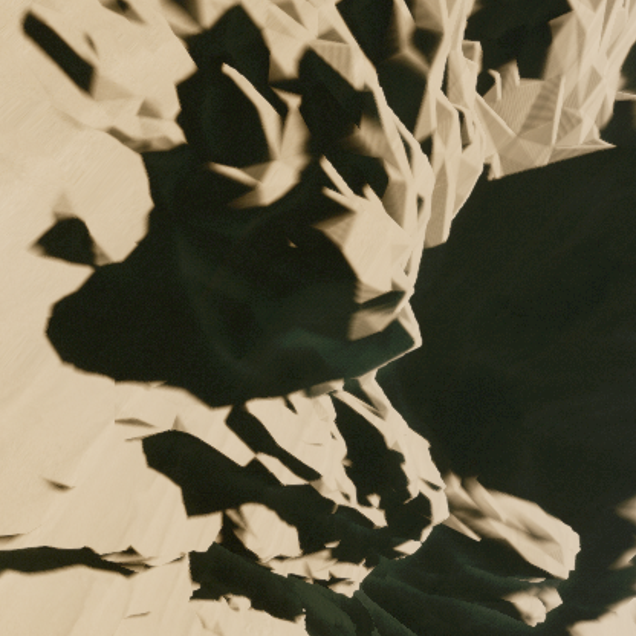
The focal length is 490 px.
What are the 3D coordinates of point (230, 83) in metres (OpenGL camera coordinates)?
(-1.62, 4.32, -8.71)

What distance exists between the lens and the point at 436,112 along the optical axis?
1375 centimetres

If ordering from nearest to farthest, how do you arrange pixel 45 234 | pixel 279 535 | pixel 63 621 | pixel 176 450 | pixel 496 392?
pixel 45 234
pixel 63 621
pixel 176 450
pixel 279 535
pixel 496 392

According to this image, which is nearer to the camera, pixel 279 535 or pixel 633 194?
pixel 279 535

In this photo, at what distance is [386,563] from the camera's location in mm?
25077

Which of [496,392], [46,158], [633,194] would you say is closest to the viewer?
[46,158]

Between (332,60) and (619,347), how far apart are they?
787 inches

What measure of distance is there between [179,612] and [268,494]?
12.1ft

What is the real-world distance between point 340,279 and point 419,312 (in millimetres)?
12647

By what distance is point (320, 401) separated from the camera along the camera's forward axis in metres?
15.5

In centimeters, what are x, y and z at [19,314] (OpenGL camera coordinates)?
(-473, 8, -771)

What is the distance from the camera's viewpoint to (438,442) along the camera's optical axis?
72.4 feet

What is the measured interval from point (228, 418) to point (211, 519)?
3.31 m

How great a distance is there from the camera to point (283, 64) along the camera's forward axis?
9.07 meters

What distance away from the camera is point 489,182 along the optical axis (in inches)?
718

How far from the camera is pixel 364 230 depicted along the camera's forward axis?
9.14 meters

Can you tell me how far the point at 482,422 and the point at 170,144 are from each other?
1941 centimetres

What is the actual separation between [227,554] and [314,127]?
48.7 ft

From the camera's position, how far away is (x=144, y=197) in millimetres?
8707

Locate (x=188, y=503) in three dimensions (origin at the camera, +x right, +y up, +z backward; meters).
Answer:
(-3.40, -4.83, -13.16)

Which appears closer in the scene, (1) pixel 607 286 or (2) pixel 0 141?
(2) pixel 0 141

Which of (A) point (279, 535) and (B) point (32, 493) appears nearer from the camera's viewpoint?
(B) point (32, 493)

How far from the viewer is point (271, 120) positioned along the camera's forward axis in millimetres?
8875
